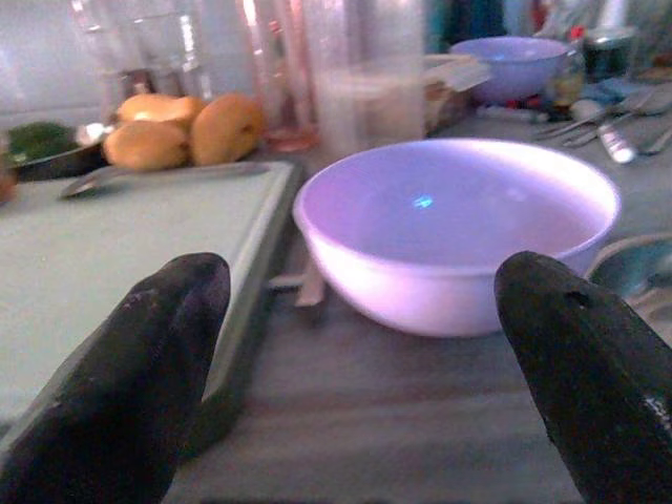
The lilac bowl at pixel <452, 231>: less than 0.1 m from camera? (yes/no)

No.

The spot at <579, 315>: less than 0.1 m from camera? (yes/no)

Yes.

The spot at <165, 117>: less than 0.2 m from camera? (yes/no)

No.

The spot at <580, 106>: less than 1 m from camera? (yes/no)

Yes.

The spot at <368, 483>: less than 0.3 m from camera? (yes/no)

Yes.

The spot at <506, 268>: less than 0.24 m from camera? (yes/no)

Yes.

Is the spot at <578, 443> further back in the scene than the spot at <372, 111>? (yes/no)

No.

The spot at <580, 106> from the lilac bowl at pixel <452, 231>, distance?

0.318 m.

